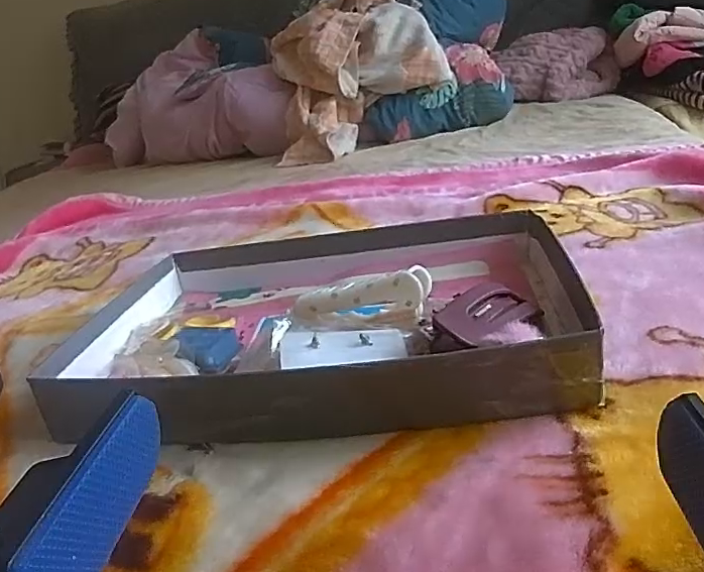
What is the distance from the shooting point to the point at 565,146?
38.14 inches

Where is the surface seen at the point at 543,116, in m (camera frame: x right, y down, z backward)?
(0.440, -0.390, -1.348)

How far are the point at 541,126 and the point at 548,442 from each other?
1081 millimetres

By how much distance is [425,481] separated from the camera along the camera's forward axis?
0.247 metres

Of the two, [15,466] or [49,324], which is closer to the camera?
[15,466]

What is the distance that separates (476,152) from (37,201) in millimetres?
1075

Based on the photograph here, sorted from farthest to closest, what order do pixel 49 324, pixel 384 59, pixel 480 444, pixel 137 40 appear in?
1. pixel 137 40
2. pixel 384 59
3. pixel 49 324
4. pixel 480 444

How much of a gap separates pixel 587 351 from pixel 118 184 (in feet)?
4.514

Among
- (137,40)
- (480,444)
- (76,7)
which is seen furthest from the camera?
(76,7)

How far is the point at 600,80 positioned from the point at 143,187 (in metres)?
1.285

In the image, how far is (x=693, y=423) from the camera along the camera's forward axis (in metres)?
0.091

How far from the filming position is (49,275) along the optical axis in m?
0.656

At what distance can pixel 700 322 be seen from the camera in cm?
31.6

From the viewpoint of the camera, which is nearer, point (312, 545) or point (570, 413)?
point (312, 545)

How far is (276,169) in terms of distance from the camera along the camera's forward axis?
47.97 inches

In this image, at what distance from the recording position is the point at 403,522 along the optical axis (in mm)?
226

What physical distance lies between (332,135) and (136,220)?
0.566 meters

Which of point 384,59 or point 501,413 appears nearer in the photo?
point 501,413

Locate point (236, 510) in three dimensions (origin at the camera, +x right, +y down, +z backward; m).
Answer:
(-0.050, 0.096, -0.248)

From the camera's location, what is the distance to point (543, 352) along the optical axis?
26.5 cm

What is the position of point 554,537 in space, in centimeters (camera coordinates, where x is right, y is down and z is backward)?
(6.9, 9.1, -19.9)

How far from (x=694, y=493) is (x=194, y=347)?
1.011ft

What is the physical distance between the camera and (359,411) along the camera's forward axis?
28.5 centimetres
